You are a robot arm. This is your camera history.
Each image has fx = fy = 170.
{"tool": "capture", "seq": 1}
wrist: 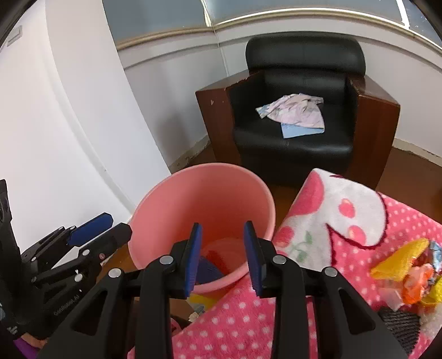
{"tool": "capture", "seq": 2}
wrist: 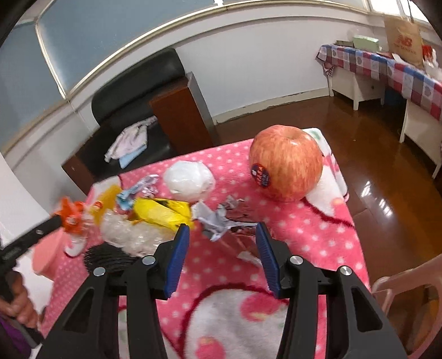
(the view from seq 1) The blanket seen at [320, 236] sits 194 millimetres from the camera.
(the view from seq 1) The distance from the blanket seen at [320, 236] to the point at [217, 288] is 146 millimetres.
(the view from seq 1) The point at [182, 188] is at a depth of 328 millimetres.
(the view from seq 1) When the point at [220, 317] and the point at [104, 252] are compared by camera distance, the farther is the point at [220, 317].
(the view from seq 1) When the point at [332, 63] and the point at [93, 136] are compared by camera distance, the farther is the point at [332, 63].
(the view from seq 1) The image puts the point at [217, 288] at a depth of 158 millimetres.
